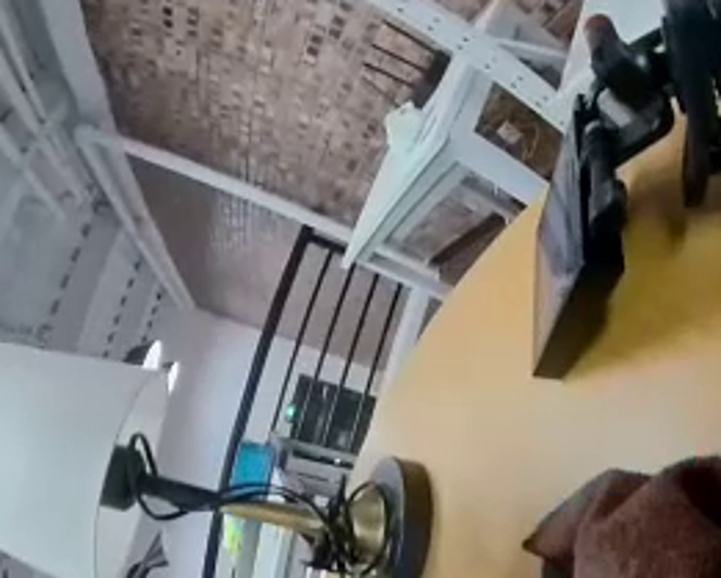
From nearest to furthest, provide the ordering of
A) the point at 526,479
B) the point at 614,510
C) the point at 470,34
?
the point at 614,510 < the point at 526,479 < the point at 470,34

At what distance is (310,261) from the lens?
3064mm

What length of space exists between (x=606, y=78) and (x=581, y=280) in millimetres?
72

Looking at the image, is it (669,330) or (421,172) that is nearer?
(669,330)

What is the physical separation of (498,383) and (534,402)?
0.153 feet

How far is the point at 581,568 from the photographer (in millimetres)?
88

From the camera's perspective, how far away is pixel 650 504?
82mm

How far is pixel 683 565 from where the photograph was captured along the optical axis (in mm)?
65

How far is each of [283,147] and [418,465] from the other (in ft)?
7.62

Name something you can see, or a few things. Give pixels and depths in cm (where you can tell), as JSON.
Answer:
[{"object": "brown cloth", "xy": [689, 543], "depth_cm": 6.7}, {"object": "white-shaded lamp", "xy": [12, 449]}]

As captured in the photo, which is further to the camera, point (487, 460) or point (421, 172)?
point (421, 172)

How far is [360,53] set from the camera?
1.68 m

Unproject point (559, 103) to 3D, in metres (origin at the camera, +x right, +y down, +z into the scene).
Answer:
(0.339, -0.367, 0.734)

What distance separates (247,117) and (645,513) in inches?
97.91

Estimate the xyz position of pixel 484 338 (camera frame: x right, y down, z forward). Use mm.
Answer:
(91, 35, 306)

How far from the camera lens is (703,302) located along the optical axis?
0.437ft

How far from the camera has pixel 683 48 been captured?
104 millimetres

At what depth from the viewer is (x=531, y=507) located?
180 mm
